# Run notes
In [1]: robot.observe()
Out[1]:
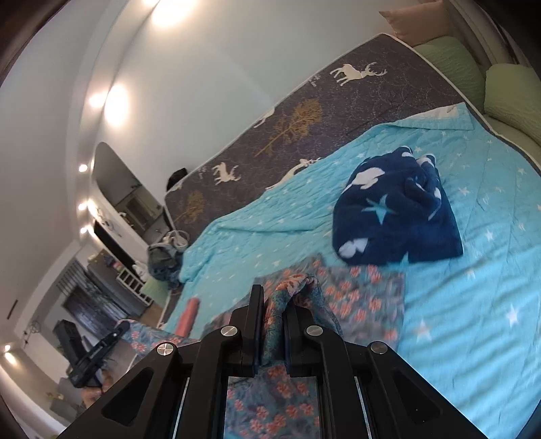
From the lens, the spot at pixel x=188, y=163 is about 1.477 meters away.
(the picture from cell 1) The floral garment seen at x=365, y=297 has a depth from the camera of 0.253 meters.
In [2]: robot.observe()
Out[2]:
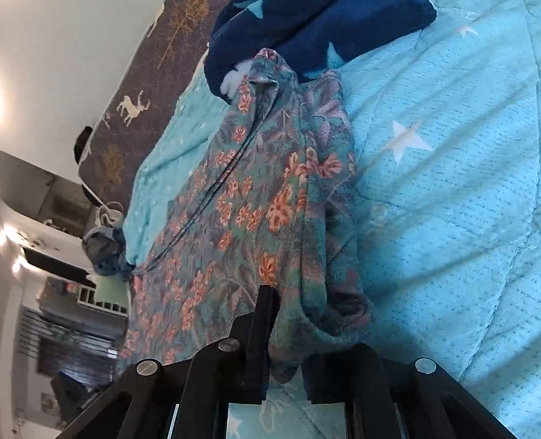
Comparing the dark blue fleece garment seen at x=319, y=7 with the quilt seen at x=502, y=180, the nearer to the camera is the quilt.
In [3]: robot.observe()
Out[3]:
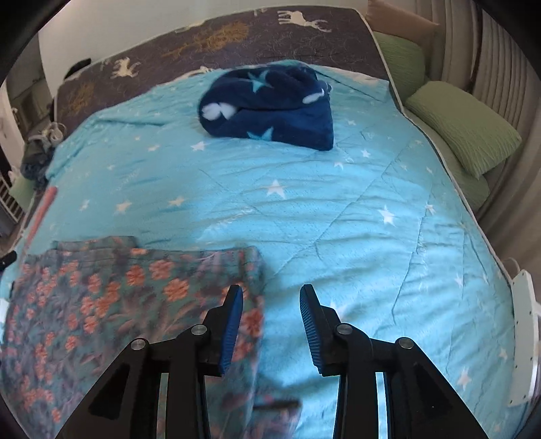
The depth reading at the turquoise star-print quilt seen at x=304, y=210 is 0.188 meters.
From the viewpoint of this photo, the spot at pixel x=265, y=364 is 0.106 meters away.
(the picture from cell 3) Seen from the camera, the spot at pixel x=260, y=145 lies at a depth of 0.255 meters.
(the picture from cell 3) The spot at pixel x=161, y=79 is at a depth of 0.620 meters.
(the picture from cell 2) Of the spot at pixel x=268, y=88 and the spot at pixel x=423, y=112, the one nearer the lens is the spot at pixel x=423, y=112.
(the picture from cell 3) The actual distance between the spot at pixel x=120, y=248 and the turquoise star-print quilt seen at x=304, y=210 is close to 0.171 meters.
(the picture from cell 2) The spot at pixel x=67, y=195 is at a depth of 3.107 meters.
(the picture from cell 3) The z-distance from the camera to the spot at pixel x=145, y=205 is 0.198 meters.
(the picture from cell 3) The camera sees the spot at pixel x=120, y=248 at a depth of 0.150 meters.
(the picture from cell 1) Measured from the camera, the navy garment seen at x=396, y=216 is 0.246 meters away.
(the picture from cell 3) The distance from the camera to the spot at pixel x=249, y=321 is 0.120 meters.
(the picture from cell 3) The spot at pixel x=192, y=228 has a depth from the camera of 0.172 meters.
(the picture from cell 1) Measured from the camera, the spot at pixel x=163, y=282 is 1.343 meters away.
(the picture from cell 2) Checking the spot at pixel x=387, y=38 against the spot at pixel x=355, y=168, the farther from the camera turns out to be the spot at pixel x=387, y=38.
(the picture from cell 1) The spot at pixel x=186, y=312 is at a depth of 0.735 meters.
